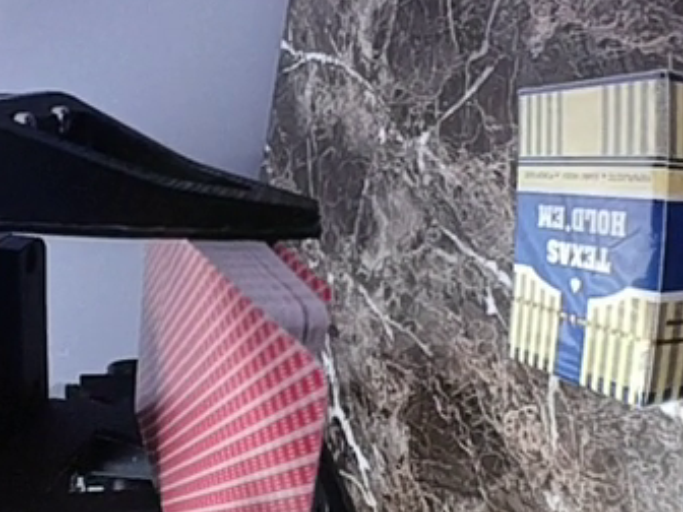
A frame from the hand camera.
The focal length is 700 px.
Operator: How do the point at [399, 246] and the point at [100, 145] compare, which is closer to the camera?
Robot: point at [100, 145]
Operator: the point at [635, 49] further from lens than the point at [303, 411]
(yes/no)
Robot: yes
Operator: What's the depth of the point at [5, 305] in this frame in centimeters? Round it.
Robot: 16
